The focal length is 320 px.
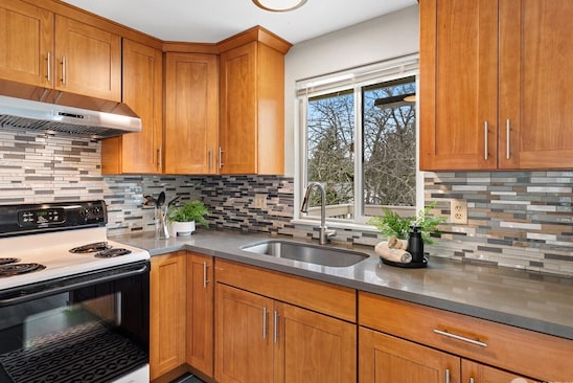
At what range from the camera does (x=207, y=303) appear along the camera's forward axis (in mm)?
1989

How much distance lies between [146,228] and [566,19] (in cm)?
266

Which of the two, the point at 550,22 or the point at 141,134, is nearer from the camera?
the point at 550,22

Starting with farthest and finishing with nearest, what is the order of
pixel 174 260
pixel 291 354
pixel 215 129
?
pixel 215 129, pixel 174 260, pixel 291 354

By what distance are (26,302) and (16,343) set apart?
17cm

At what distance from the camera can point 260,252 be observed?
221 cm

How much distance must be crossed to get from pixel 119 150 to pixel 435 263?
201cm

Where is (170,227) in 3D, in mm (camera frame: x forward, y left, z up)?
(2312, 838, -258)

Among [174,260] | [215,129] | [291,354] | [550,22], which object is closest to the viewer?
[550,22]

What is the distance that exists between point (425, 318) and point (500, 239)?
689 mm

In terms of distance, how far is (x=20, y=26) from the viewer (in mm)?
1604

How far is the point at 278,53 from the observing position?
235cm

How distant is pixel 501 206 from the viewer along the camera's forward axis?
5.31ft

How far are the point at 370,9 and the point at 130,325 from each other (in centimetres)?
223

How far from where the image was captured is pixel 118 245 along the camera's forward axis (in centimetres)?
197

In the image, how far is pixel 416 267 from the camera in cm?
158

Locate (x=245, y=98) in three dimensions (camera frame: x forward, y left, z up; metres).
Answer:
(2.23, 0.29, 0.65)

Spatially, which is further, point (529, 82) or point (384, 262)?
point (384, 262)

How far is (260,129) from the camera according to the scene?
7.29 ft

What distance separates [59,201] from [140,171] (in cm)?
53

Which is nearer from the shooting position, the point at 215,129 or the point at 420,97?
the point at 420,97

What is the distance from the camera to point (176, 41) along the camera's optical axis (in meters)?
2.28

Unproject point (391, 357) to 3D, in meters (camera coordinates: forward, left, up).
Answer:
(1.32, -0.41, -0.65)
